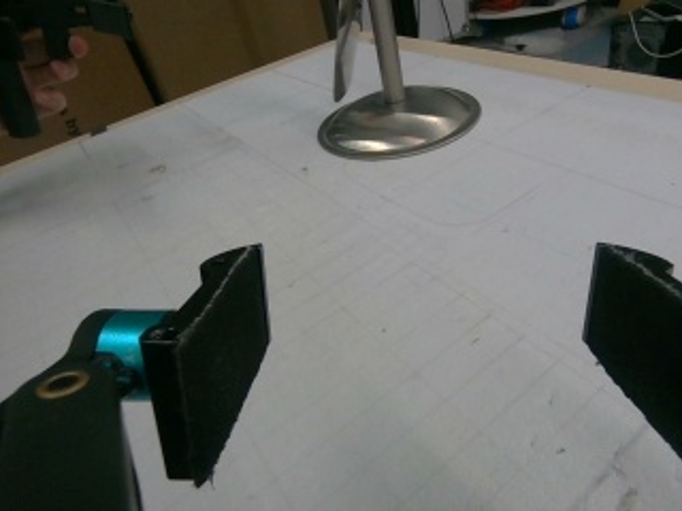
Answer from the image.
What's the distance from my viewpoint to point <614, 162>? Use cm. 29.1
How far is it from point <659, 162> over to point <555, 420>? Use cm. 20.6
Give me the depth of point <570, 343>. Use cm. 19.4
